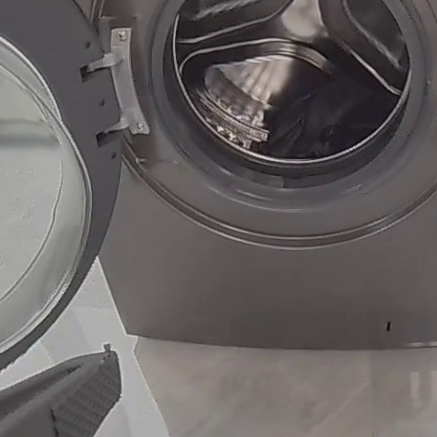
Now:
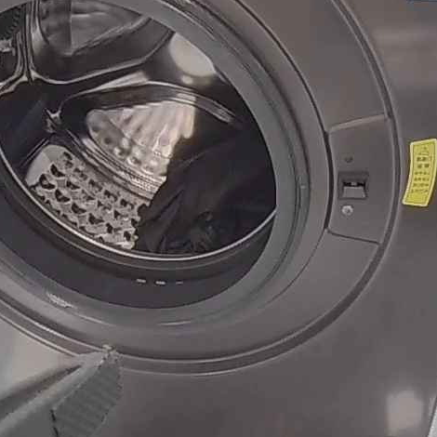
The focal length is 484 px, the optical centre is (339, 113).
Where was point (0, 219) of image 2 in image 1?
[175, 129]
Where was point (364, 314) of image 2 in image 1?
out of view
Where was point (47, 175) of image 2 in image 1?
hidden
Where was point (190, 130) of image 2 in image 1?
[295, 78]
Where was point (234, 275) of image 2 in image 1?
[354, 167]
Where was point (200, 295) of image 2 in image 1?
[339, 176]
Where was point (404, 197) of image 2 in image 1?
out of view
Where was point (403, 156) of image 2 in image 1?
out of view
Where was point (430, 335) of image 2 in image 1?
out of view
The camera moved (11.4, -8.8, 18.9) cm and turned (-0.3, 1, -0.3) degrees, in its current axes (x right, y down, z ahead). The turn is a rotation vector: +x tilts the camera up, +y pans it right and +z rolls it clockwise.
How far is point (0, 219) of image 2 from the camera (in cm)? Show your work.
Match in image 1: (175, 129)
Lens distortion: too large to triangulate
Estimated depth ≈ 39.0 cm
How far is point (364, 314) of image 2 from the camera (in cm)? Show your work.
Match in image 1: out of view, so can't triangulate
Estimated depth ≈ 39.5 cm
